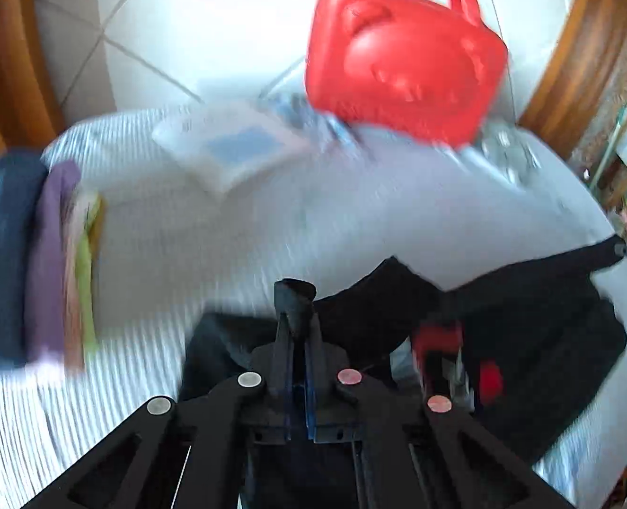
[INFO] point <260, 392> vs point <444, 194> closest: point <260, 392>
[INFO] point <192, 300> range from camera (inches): 8.9
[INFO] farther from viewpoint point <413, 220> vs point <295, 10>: point <295, 10>
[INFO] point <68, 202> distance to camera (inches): 7.9
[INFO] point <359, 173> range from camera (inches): 13.5
